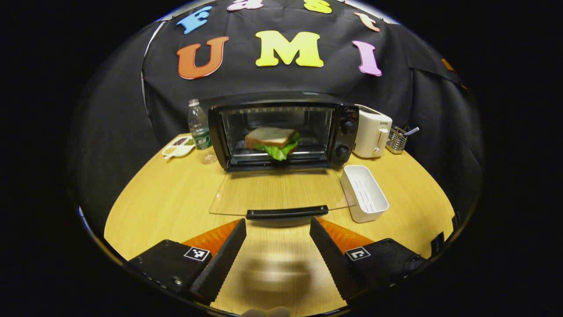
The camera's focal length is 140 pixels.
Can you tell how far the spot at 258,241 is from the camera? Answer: Around 19.8 cm.
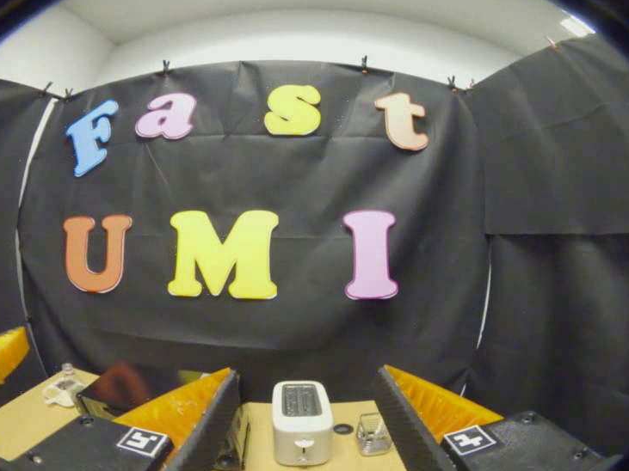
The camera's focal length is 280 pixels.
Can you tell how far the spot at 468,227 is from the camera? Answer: Around 87.9 cm.
